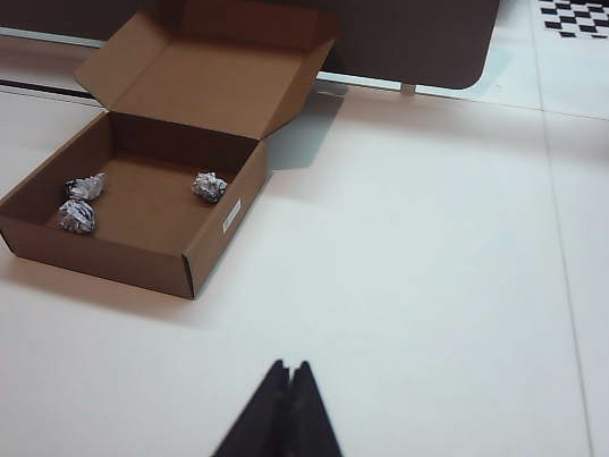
Width of the cardboard box at pixel x=203, y=74 please. (Unit: centimeters) No need to be exact. Just the number.
25
